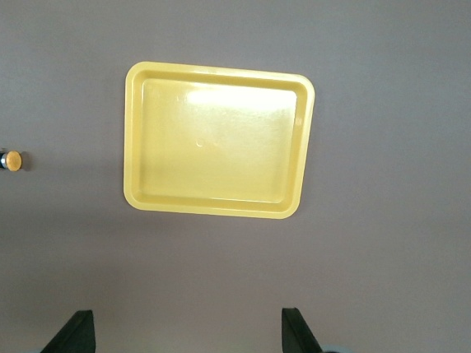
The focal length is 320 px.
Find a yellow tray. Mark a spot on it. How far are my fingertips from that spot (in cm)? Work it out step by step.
Where the fingertips would meet: at (188, 314), depth ≈ 16.4 cm
Yellow tray: at (217, 136), depth ≈ 60.0 cm
Forward = object depth − fingertip depth = 60.0 − 16.4 = 43.6 cm
Right of the fingertips ≈ 2.7 cm
Down from the fingertips ≈ -17.8 cm
Straight-line distance = √(forward² + right² + down²) = √(43.6² + 2.7² + (-17.8)²) = 47.2 cm
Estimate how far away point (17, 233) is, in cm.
63.9
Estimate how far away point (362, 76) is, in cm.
57.7
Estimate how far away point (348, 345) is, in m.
0.710
